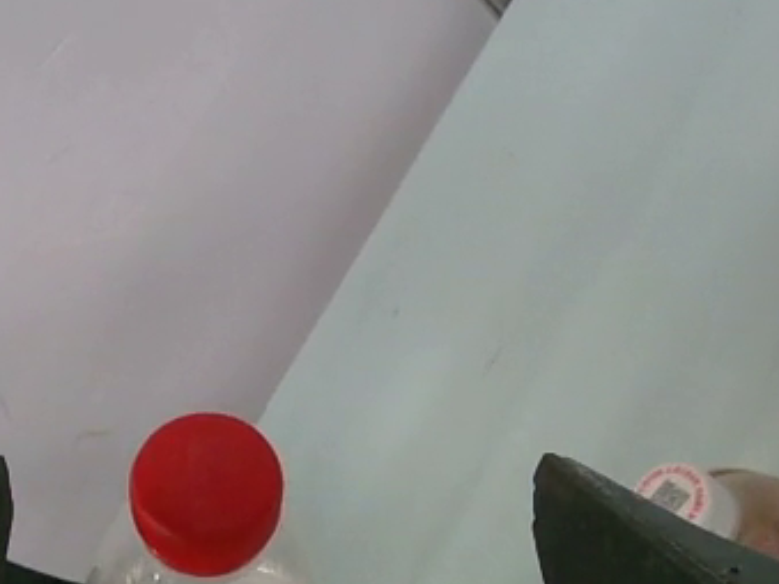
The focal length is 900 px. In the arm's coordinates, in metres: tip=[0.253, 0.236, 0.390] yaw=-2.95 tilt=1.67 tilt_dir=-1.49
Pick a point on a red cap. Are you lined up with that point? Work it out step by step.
Red cap: pixel (207, 472)
Where the gripper would land if it went straight down: below the image
Gap right in the image ≈ -0.024 m
Gap up in the image ≈ 0.020 m
Image right, in the arm's axes = (cos(yaw), sin(yaw)) = (cos(-2.95), sin(-2.95)) = (-0.982, -0.190)
Image up, in the arm's axes = (-sin(yaw), cos(yaw)) = (0.190, -0.982)
Move = gap right × image right + gap up × image up = -0.024 × (-0.982, -0.190) + 0.020 × (0.190, -0.982) = (0.027, -0.015) m
Target = tip + move = (0.253, 0.236) + (0.027, -0.015) = (0.280, 0.221) m
Length of the move = √(0.027² + (-0.015)²) = 0.031 m
Lined up (within 0.02 m)? 0.031 ≥ 0.02, so no
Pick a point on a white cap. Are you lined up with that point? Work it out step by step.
White cap: pixel (676, 486)
Where the gripper would land if it went straight down: below the image
Gap right in the image ≈ 0.009 m
Gap up in the image ≈ 0.099 m
Image right, in the arm's axes = (cos(yaw), sin(yaw)) = (cos(-2.95), sin(-2.95)) = (-0.982, -0.190)
Image up, in the arm's axes = (-sin(yaw), cos(yaw)) = (0.190, -0.982)
Move = gap right × image right + gap up × image up = 0.009 × (-0.982, -0.190) + 0.099 × (0.190, -0.982) = (0.010, -0.099) m
Target = tip + move = (0.253, 0.236) + (0.010, -0.099) = (0.263, 0.137) m
Length of the move = √(0.010² + (-0.099)²) = 0.100 m
Lined up (within 0.02 m)? 0.100 ≥ 0.02, so no
